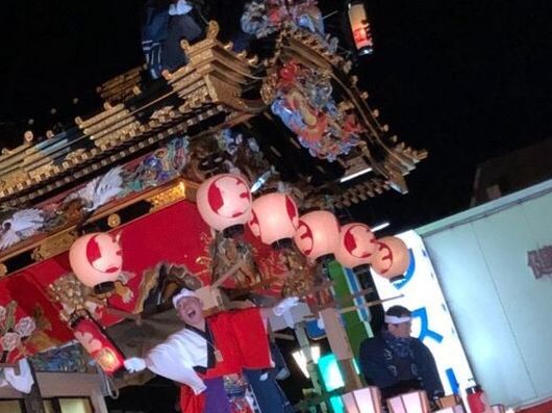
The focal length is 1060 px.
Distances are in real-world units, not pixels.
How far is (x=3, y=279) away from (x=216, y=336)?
8.31 ft

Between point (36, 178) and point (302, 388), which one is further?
point (302, 388)

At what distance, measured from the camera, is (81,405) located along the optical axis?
14946 millimetres

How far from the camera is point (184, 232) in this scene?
10171 mm

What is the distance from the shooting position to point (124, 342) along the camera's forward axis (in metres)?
10.4

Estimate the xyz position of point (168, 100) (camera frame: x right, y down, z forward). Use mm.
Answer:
(-990, -974, 9701)

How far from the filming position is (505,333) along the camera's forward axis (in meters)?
16.2

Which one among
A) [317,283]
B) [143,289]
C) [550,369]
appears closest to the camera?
[143,289]

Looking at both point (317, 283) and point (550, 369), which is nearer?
point (317, 283)

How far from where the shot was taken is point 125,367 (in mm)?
10721

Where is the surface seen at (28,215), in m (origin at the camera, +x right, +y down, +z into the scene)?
(-2.59, 0.09, 10.91)

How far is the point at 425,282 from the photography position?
1710 centimetres

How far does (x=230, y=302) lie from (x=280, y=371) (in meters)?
1.88

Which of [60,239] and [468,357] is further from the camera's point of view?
[468,357]

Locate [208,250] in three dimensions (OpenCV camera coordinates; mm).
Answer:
(-645, 420, 10142)

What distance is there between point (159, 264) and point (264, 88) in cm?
196

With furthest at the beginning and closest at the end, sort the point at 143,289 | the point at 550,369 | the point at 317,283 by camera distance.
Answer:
the point at 550,369 > the point at 317,283 > the point at 143,289

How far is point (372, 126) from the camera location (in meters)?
12.2

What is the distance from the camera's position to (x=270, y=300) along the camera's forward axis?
11502 millimetres

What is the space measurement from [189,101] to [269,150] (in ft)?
7.04

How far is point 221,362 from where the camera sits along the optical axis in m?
10.1

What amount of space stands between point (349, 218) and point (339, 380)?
3.73m

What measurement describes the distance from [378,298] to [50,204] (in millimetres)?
8117
